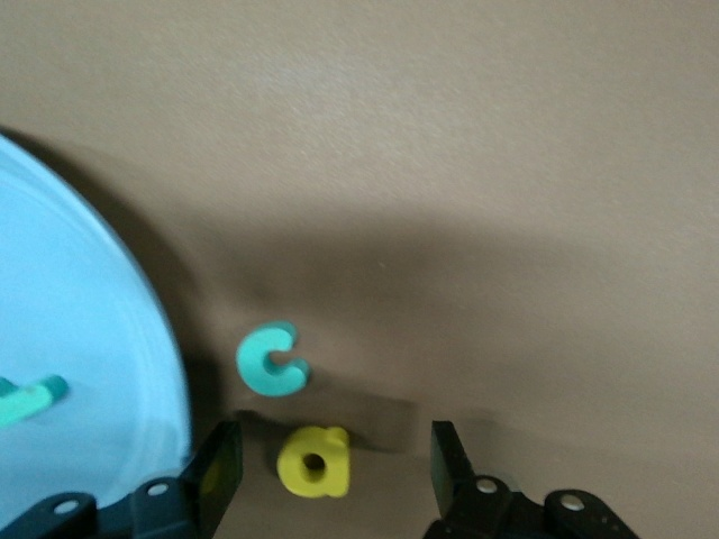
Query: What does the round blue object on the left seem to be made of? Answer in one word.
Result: Plastic
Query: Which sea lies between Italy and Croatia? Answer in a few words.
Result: The Adriatic Sea
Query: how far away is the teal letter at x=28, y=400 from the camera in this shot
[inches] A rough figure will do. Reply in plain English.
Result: The picture puts the teal letter at x=28, y=400 at a depth of 6 inches.
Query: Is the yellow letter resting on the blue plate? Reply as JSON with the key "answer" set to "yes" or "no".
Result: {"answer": "no"}
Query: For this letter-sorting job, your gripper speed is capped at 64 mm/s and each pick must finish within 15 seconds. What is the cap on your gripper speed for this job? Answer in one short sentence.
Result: My gripper speed is capped at 64 mm/s.
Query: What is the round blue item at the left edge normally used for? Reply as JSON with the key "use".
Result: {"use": "serving or holding food"}
